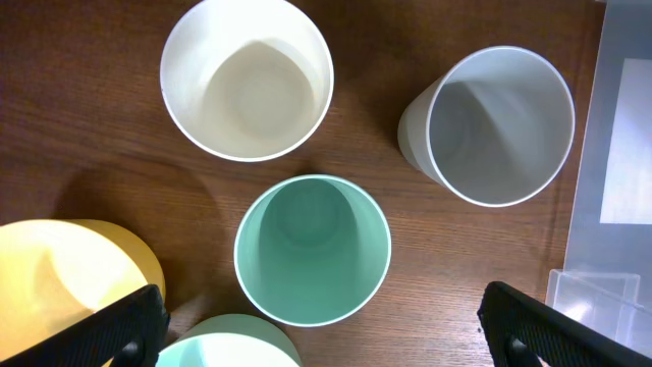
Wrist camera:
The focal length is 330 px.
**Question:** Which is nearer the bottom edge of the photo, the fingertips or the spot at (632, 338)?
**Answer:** The spot at (632, 338) is nearer the bottom of the photo than the fingertips.

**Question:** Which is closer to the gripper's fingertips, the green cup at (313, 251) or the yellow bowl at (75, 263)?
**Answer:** Closer one's the green cup.

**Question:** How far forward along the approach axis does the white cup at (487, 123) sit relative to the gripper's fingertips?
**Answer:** About 14.9 centimeters along the axis.

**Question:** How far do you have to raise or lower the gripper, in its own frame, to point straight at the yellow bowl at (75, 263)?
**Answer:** It's 8.3 centimeters down.

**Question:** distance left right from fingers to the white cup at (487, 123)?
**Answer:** Approximately 11.0 centimeters right.

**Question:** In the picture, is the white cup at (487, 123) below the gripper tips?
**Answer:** No.

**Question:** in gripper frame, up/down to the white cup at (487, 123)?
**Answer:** Move 1.1 centimeters up.

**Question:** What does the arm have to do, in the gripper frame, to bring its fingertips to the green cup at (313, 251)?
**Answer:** Go 0.9 centimeters left, 7.8 centimeters down and 12.5 centimeters forward.

